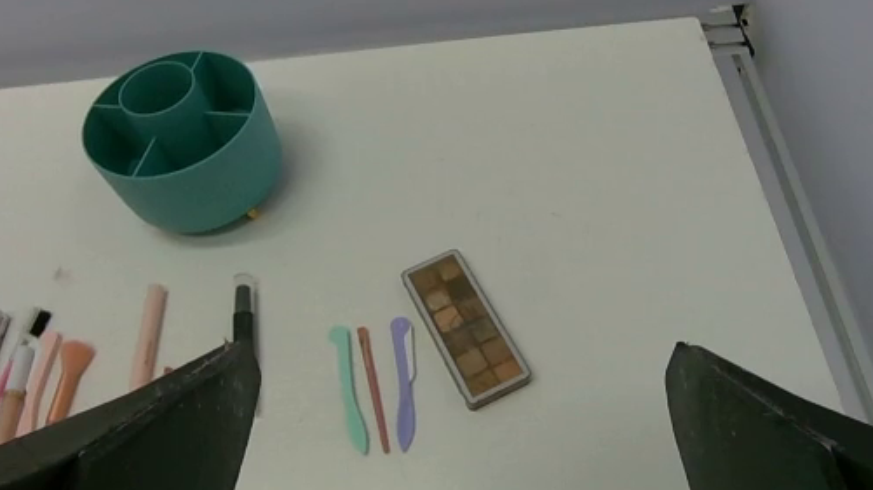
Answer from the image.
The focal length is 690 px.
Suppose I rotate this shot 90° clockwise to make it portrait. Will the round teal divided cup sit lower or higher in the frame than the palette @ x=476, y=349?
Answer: Higher.
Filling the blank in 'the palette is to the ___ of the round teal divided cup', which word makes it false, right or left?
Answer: Left.
